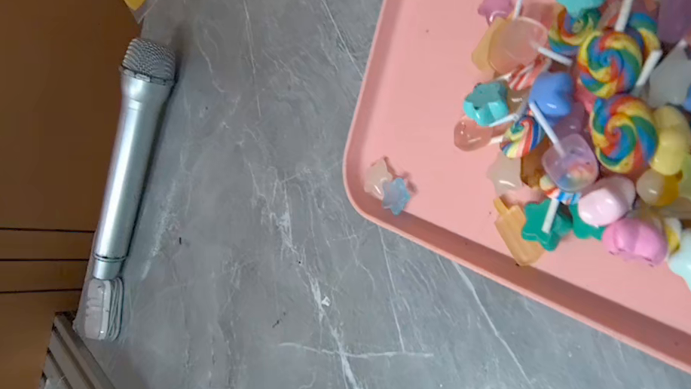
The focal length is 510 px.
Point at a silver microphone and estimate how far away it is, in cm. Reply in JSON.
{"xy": [151, 57], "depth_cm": 48.5}
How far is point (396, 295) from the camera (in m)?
0.305
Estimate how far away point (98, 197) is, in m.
0.645
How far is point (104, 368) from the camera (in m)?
0.538
